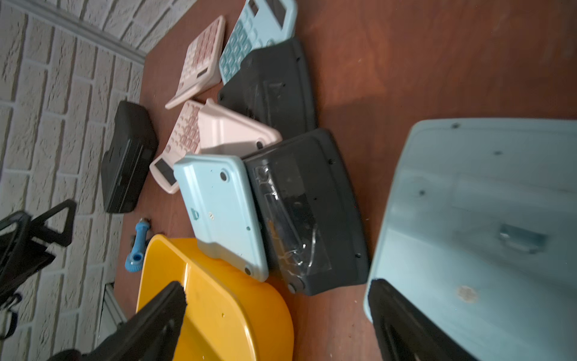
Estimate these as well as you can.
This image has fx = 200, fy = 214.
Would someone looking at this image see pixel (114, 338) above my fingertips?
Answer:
No
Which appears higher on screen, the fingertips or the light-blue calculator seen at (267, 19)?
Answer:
The light-blue calculator seen at (267, 19)
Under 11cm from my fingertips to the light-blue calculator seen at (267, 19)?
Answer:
No
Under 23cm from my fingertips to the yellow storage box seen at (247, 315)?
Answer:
Yes
